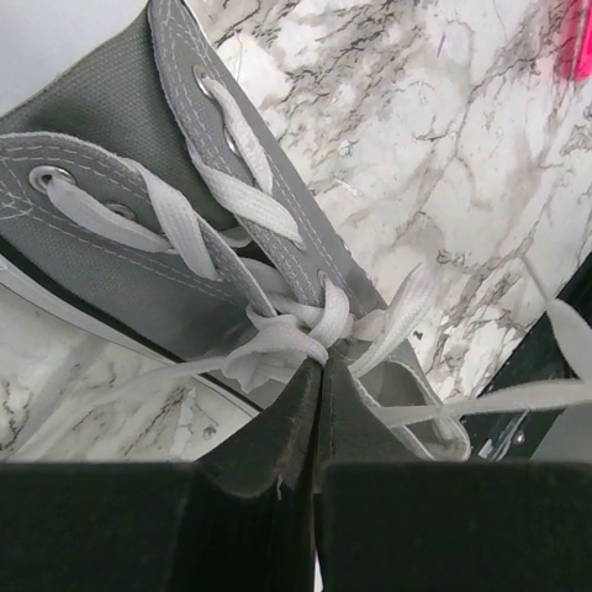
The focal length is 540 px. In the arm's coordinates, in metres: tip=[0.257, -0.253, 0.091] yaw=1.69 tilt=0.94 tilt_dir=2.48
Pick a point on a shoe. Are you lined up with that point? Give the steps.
Shoe: pixel (69, 265)
Spot straight below the gripper: (258, 343)
Gap right in the picture ≈ -0.048 m
Gap up in the picture ≈ 0.029 m
Picture right, in the arm's axes = (cos(yaw), sin(yaw)) = (cos(1.69), sin(1.69)) = (-0.119, 0.993)
Picture up, in the arm's axes = (-sin(yaw), cos(yaw)) = (-0.993, -0.119)
Move = gap right × picture right + gap up × picture up = -0.048 × (-0.119, 0.993) + 0.029 × (-0.993, -0.119) = (-0.023, -0.051) m
Goal = tip + move = (0.257, -0.253) + (-0.023, -0.051) = (0.234, -0.304) m
Distance to move = √((-0.023)² + (-0.051)²) = 0.056 m
Lined up (within 0.02 m)? 0.056 ≥ 0.02, so no
